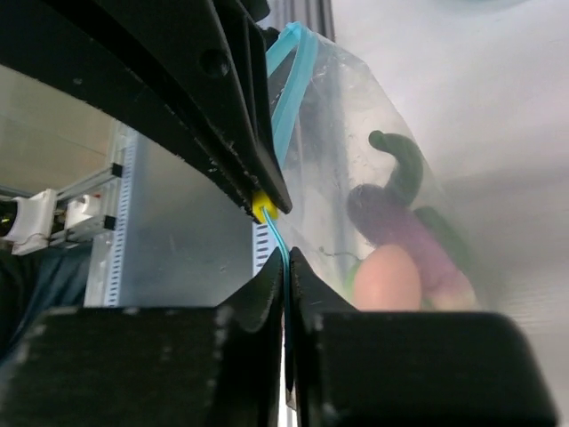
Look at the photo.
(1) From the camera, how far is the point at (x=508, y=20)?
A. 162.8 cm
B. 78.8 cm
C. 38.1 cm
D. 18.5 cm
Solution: C
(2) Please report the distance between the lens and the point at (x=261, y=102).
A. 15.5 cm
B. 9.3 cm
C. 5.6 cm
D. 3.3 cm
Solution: A
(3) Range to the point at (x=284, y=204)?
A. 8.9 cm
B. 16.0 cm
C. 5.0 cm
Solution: B
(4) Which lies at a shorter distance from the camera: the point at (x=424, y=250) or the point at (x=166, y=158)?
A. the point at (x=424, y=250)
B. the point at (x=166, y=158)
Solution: A
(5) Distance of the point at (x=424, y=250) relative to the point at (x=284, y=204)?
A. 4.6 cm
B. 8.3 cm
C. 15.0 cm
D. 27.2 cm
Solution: D
